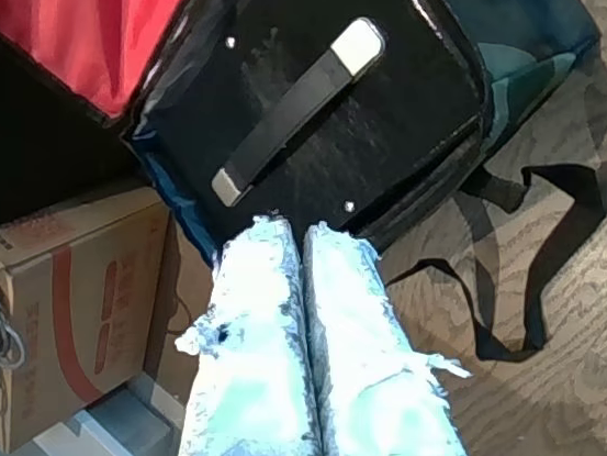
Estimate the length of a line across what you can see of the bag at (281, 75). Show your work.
Real span ≈ 41.0 cm
Edge pixels: (30, 75), (564, 75)
Span in the image = 564 − 30 = 534 px
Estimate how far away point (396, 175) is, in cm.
47.0
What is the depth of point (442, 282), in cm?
65.0
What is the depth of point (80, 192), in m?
0.799
